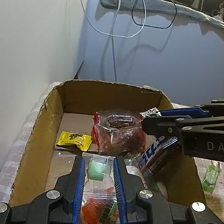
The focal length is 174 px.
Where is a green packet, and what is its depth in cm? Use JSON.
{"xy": [211, 176], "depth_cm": 21.6}
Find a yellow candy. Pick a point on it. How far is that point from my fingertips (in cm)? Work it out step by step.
Where the fingertips would meet: pixel (98, 161), depth ≈ 13.1 cm
Yellow candy: pixel (74, 140), depth ≈ 22.7 cm
Ahead = object depth - fingertip depth = 22.7 - 13.1 = 9.6 cm
Right of the fingertips ≈ -3.3 cm
Down from the fingertips ≈ -0.3 cm
Straight-line distance = √(ahead² + right² + down²) = √(9.6² + (-3.3)² + (-0.3)²) = 10.2 cm
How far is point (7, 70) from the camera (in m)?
0.204
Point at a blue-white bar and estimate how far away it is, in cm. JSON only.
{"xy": [155, 155], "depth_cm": 19.2}
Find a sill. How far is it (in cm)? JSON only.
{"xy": [125, 2], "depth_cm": 54.7}
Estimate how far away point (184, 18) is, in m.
0.548
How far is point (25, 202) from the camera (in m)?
0.138
